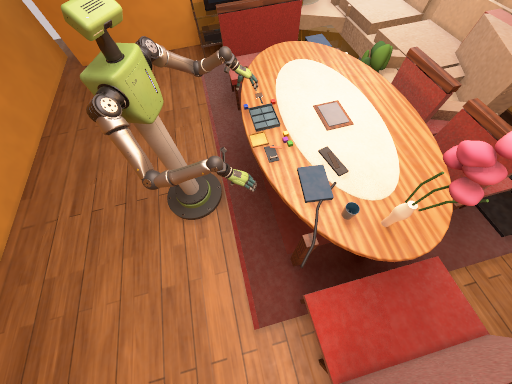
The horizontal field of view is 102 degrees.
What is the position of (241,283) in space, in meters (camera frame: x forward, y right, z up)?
(1.683, -0.118, -0.745)

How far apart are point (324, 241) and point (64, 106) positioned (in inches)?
147.87

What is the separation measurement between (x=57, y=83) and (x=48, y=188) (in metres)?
1.941

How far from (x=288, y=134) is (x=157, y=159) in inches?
63.75

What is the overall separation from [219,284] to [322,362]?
0.882 m

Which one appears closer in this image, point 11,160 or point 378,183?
point 378,183

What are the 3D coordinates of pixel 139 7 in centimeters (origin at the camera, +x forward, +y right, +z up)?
(287.7, -162.1, 256.7)

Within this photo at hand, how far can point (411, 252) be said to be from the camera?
3.386 ft

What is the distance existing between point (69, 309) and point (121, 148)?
1626 millimetres

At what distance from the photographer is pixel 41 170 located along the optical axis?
2335 millimetres

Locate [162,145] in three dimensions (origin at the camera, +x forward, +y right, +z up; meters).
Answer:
(1.342, -0.607, 0.302)

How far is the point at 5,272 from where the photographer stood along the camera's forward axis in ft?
5.953

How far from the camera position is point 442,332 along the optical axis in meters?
1.108

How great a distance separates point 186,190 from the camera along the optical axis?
73.00 inches

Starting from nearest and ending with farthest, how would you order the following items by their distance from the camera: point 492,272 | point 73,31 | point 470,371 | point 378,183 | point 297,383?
point 470,371 → point 378,183 → point 297,383 → point 492,272 → point 73,31

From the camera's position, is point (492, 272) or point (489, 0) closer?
point (492, 272)

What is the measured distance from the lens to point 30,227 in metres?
2.008

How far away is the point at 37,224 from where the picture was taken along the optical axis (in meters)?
2.019

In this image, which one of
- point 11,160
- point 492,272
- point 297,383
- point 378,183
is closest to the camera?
point 378,183

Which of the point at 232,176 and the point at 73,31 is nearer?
the point at 232,176

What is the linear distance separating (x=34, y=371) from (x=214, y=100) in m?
2.968

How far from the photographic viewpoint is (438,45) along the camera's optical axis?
2156 millimetres

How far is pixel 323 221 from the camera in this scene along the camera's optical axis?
1129 mm
